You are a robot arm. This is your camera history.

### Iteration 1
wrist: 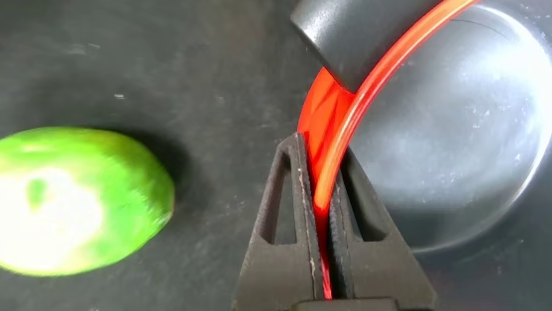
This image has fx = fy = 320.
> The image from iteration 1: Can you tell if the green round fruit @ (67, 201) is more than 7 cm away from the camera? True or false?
True

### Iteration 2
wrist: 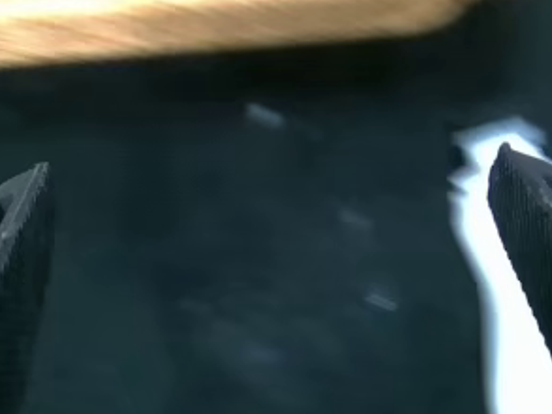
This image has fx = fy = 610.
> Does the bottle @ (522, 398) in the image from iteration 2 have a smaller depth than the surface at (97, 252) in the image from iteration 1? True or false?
False
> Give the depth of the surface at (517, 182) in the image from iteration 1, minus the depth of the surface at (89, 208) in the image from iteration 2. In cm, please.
-6.1
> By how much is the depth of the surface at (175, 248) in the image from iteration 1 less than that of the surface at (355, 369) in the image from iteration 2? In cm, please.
6.5
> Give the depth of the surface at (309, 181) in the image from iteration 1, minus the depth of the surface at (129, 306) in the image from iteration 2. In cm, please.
-13.9
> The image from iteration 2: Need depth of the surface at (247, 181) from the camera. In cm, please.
24.4
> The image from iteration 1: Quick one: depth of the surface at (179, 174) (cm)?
18.0
